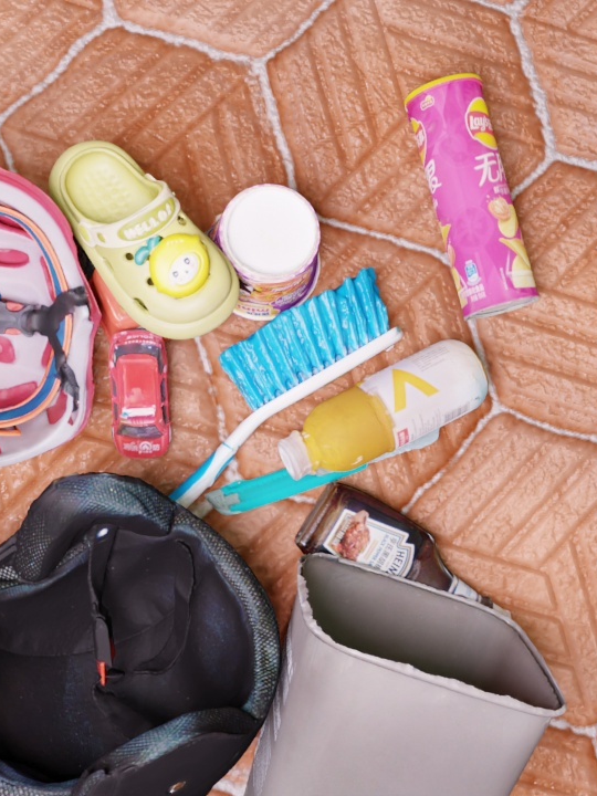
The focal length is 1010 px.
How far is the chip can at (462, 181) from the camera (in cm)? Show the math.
Edges: (440, 77), (504, 312)
Physical size parallel to the image plane ≈ 22.0 cm
Apparent size = sqrt((504 - 440)^2 + (312 - 77)^2) = 244 px
Distance = focal length * physical size / apparent size = 1010 * 22.0 / 244 = 91.1 cm
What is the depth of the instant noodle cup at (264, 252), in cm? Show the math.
Edges: (263, 184), (263, 321)
Physical size parallel to the image plane ≈ 11.9 cm
Apparent size = 321 - 184 = 137 px
Distance = focal length * physical size / apparent size = 1010 * 11.9 / 137 = 87.7 cm
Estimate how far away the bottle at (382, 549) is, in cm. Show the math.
Edges: (296, 544), (492, 602)
Physical size parallel to the image plane ≈ 17.8 cm
Apparent size = sqrt((492 - 296)^2 + (602 - 544)^2) = 204 px
Distance = focal length * physical size / apparent size = 1010 * 17.8 / 204 = 88.1 cm
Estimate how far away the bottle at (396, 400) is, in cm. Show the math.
Edges: (282, 463), (481, 363)
Physical size parallel to the image plane ≈ 19.3 cm
Apparent size = sqrt((481 - 282)^2 + (463 - 363)^2) = 223 px
Distance = focal length * physical size / apparent size = 1010 * 19.3 / 223 = 87.4 cm
